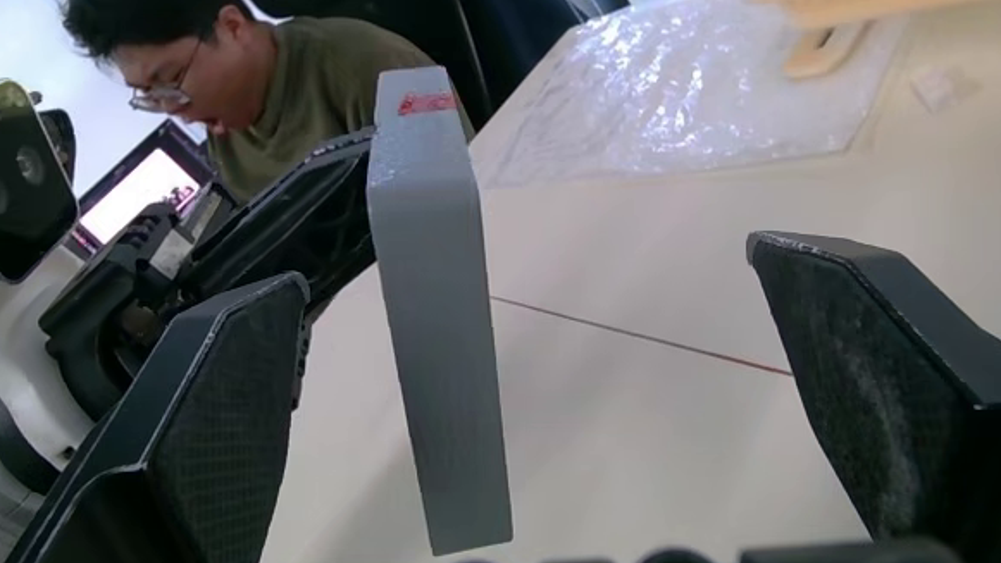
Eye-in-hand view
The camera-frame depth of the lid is 4 inches.
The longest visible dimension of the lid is 4 inches.
